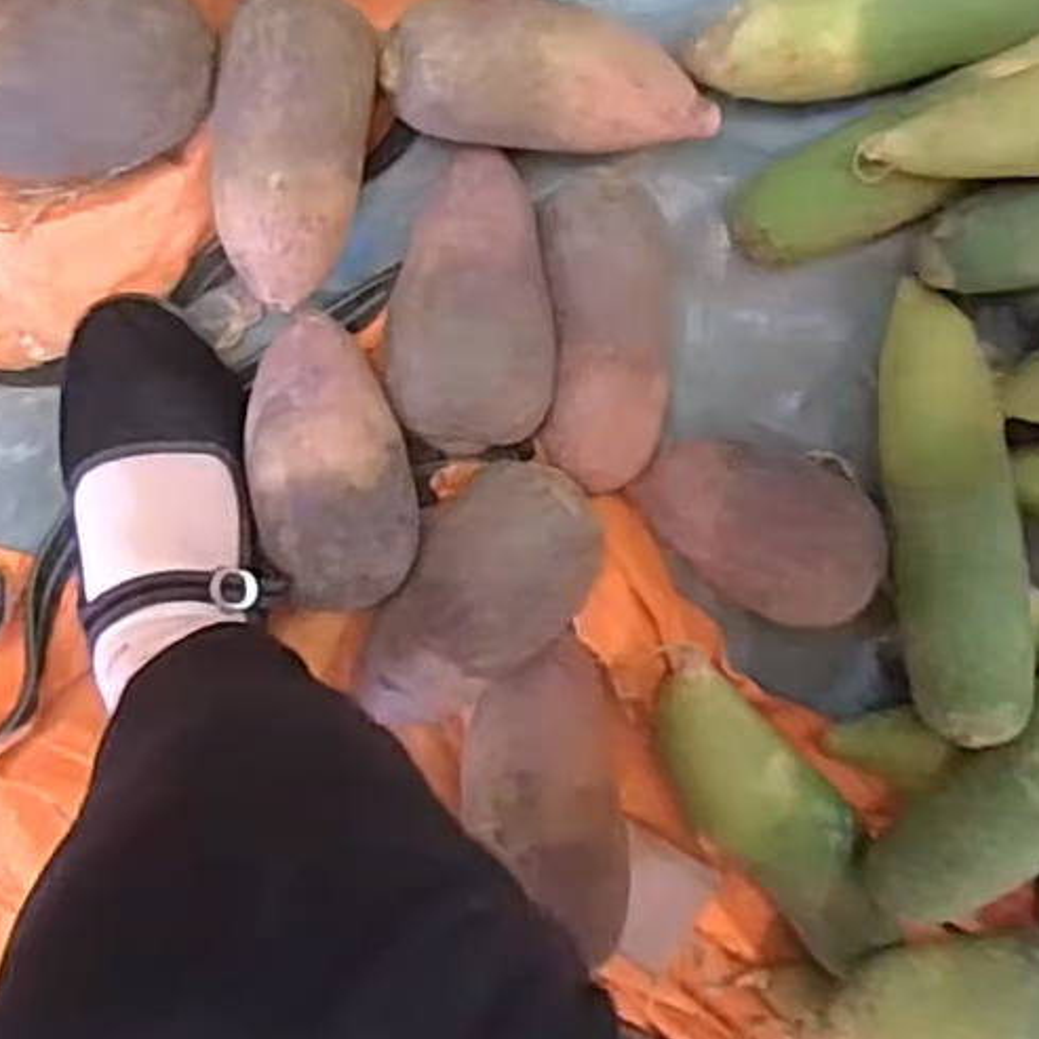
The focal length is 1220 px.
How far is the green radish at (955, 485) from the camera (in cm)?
56.9
